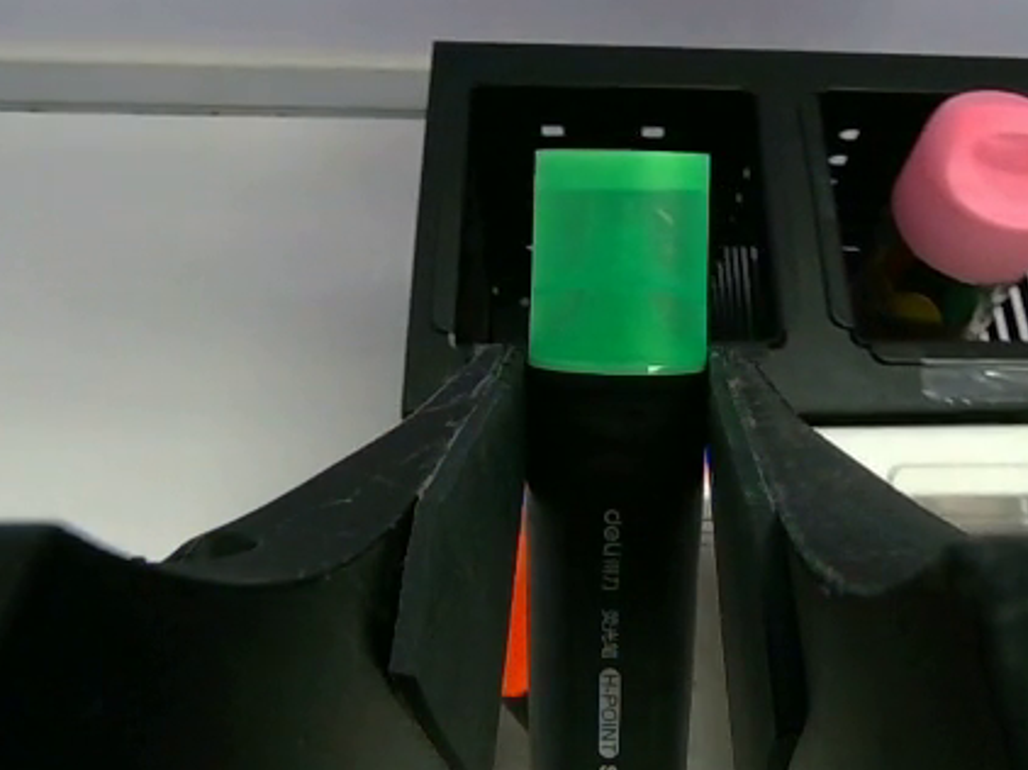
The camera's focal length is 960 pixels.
Q1. Width across the green cap, please.
a: 24 mm
b: 6 mm
c: 12 mm
A1. a

Q2. the depth at the desk organizer?
a: 879 mm
b: 363 mm
c: 233 mm
d: 565 mm
A2. c

Q3. Which one is farther, camera-wise: the pink-capped stubby marker or the green cap?
a: the green cap
b: the pink-capped stubby marker
A3. b

